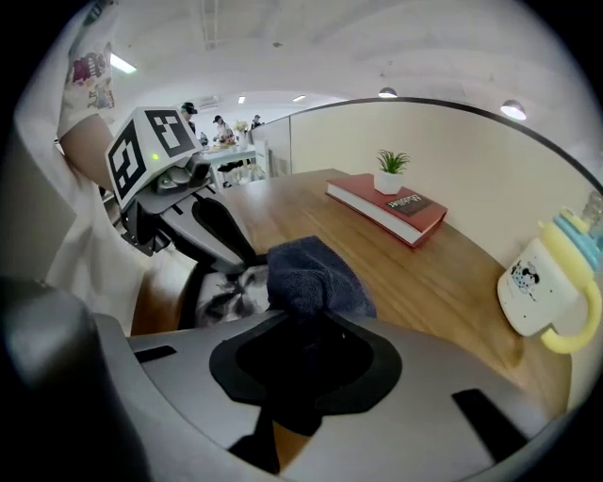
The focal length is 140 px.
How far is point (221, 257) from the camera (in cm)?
12.7
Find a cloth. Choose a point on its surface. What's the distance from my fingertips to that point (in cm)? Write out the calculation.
Where the fingertips would meet: pixel (301, 306), depth ≈ 10.7 cm
Cloth: pixel (311, 273), depth ≈ 11.4 cm
Ahead = object depth − fingertip depth = 11.4 − 10.7 = 0.7 cm
Right of the fingertips ≈ 0.8 cm
Down from the fingertips ≈ -2.5 cm
Straight-line distance = √(ahead² + right² + down²) = √(0.7² + 0.8² + (-2.5)²) = 2.7 cm
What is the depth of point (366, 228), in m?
0.241
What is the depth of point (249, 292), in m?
0.139
